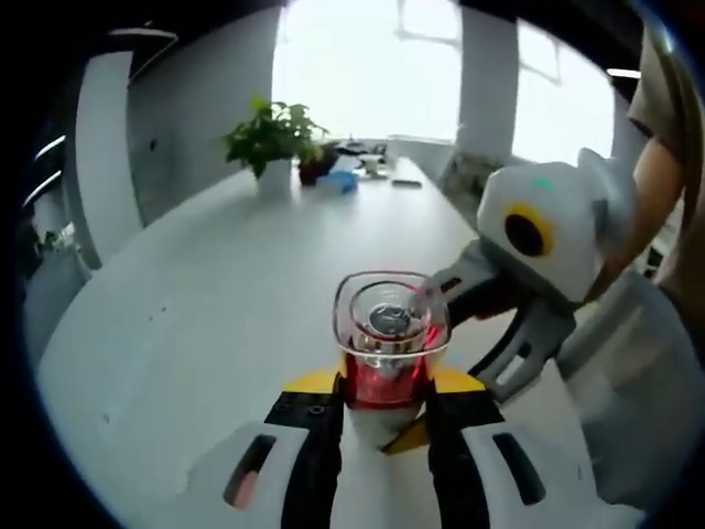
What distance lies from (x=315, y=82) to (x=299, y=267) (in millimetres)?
2063

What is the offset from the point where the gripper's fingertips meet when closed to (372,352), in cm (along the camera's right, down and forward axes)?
(0.2, -2.3, -4.9)

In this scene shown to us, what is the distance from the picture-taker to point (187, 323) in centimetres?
25.6

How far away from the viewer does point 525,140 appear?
5.587ft

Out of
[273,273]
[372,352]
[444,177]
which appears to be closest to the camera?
[372,352]

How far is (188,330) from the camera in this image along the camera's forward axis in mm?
246

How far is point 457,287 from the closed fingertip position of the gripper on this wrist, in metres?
0.07

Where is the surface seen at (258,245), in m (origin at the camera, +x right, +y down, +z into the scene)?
(-0.244, -0.054, 0.443)

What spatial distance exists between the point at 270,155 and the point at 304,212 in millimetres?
256

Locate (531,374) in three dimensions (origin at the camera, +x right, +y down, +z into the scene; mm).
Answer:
(81, 54, 93)

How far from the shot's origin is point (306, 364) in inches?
9.15

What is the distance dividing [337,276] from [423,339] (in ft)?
0.97

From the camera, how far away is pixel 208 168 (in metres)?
1.78

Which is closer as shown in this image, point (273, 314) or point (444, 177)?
point (273, 314)

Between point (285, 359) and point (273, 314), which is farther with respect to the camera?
point (273, 314)

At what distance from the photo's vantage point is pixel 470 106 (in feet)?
5.24

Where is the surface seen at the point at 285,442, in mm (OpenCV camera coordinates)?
(-27, 51, 52)

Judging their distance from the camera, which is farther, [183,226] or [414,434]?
[183,226]

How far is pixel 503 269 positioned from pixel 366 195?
2.126 feet

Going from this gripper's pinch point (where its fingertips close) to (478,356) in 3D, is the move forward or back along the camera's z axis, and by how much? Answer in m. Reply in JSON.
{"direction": "forward", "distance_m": 0.120}

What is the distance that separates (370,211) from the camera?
23.85 inches

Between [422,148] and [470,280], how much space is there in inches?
78.95

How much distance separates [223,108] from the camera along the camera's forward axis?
1.47 meters

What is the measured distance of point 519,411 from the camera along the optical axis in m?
0.18

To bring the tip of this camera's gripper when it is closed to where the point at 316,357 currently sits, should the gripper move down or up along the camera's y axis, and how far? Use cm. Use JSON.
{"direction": "down", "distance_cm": 4.5}

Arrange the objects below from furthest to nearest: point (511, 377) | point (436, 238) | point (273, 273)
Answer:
point (436, 238), point (273, 273), point (511, 377)

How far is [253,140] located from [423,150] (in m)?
1.59
